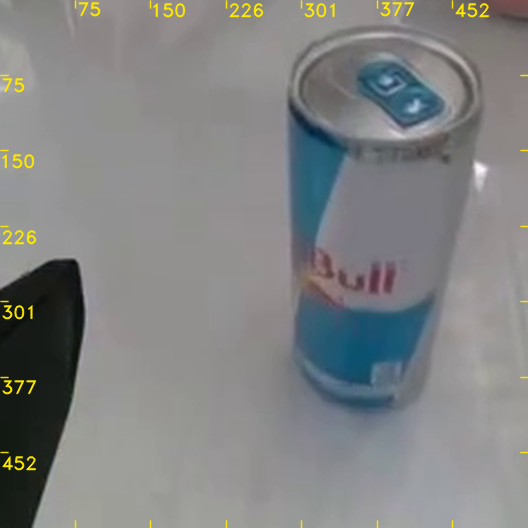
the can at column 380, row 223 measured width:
4.9 centimetres
